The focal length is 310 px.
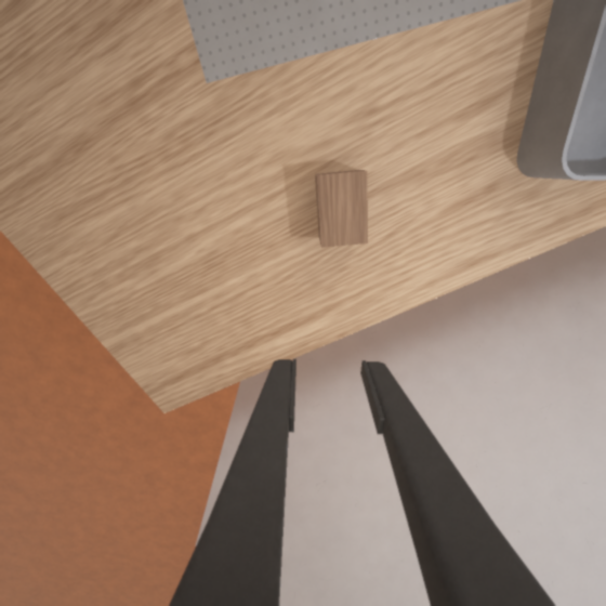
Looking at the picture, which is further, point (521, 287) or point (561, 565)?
point (521, 287)

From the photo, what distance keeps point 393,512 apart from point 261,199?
1.374ft

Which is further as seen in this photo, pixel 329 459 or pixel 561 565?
pixel 329 459

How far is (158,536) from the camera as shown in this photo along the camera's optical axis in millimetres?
1935

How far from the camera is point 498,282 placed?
0.674 m

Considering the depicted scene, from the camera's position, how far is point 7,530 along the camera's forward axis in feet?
6.229

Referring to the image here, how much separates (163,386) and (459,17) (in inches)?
23.18

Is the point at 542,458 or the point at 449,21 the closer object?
the point at 449,21

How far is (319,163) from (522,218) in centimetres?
26.2

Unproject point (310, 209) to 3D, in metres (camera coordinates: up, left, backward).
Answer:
(0.115, -0.009, -0.379)

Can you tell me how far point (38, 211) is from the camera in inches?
14.84

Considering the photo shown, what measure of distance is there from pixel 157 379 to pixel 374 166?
436 millimetres

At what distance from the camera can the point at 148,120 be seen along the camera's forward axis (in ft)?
1.111

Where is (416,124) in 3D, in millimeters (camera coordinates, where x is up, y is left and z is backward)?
(198, -126, -343)

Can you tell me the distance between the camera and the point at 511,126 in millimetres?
344

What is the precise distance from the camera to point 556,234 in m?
0.394

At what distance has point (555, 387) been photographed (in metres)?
0.421
